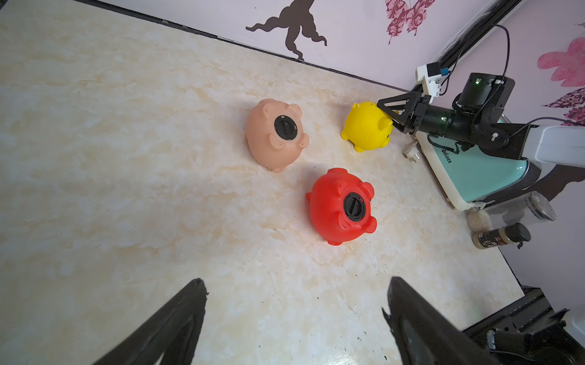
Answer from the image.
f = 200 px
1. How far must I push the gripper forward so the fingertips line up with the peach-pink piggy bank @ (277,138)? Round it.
The peach-pink piggy bank @ (277,138) lies ahead of the gripper tips, along the gripper axis, by 10 in.
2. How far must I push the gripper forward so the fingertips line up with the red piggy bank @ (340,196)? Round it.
The red piggy bank @ (340,196) lies ahead of the gripper tips, along the gripper axis, by 8 in.
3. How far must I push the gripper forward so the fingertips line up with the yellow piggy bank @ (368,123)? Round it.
The yellow piggy bank @ (368,123) lies ahead of the gripper tips, along the gripper axis, by 16 in.
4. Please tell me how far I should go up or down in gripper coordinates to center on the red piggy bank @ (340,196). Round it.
The gripper's vertical error to the red piggy bank @ (340,196), expressed in its own frame, is 3 in down.
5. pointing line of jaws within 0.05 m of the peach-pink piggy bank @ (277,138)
yes
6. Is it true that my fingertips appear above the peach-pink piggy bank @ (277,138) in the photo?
No.
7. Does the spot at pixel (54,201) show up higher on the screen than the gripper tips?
Yes.
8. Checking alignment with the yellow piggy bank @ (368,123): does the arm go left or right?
Relative to the end effector, the yellow piggy bank @ (368,123) falls on the right.
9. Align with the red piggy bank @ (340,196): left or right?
To bring the tool in line with the red piggy bank @ (340,196), nudge it right.
